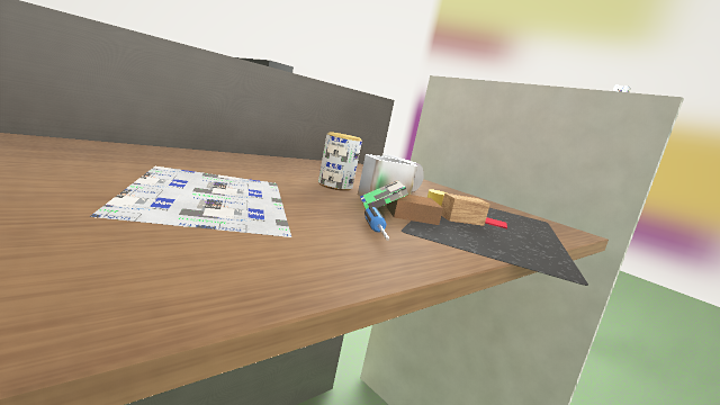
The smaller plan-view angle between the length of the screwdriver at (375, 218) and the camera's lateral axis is 81 degrees.
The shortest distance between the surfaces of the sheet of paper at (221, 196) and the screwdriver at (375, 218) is 11.7 centimetres.
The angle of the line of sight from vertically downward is 78 degrees.
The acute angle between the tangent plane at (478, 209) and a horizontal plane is 90 degrees.
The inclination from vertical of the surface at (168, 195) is 90 degrees.
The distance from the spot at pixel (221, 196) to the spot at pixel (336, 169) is 26.6 centimetres.
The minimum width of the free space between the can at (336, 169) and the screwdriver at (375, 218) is 19.1 centimetres.
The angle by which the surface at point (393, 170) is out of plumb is 0 degrees.
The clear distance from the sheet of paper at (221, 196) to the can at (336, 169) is 9.9 centimetres.
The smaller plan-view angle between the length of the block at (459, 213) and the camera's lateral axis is 15 degrees.
